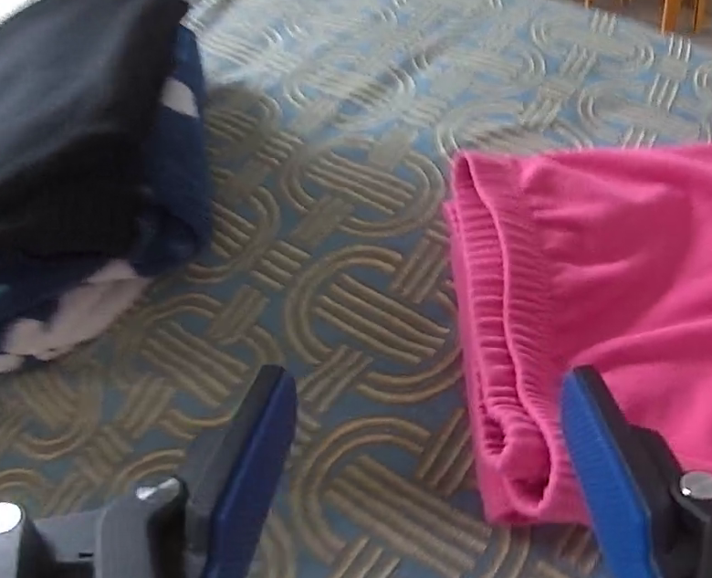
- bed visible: YES
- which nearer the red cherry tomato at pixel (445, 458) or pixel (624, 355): not in frame
